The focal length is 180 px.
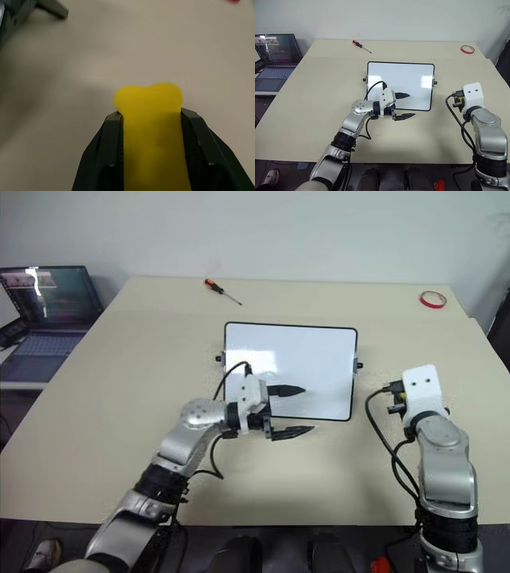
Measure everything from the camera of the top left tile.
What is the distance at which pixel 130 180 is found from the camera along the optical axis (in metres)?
0.079

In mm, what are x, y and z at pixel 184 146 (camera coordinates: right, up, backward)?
(27, -24, -82)

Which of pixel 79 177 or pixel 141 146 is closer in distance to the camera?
pixel 79 177

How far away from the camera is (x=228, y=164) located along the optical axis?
59mm

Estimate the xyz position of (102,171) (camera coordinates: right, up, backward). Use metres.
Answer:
(-0.008, -0.026, -0.060)

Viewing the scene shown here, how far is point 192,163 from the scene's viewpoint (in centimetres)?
7.1

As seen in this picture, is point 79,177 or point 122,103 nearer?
point 79,177

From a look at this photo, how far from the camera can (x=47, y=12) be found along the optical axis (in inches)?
8.10

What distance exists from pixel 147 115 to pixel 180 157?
0.025m

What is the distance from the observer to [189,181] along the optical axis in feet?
0.244

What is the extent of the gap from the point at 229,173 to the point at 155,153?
0.106 feet

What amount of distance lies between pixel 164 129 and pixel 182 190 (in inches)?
1.06

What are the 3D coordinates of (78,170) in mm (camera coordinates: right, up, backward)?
(-17, -26, -62)

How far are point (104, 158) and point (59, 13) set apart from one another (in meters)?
0.192

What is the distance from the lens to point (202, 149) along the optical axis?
0.063m

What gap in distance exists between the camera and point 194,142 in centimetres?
7.0

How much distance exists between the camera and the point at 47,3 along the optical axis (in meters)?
0.173

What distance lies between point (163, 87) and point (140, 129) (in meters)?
0.026

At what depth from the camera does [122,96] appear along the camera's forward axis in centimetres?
9.6

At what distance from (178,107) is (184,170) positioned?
1.21 inches
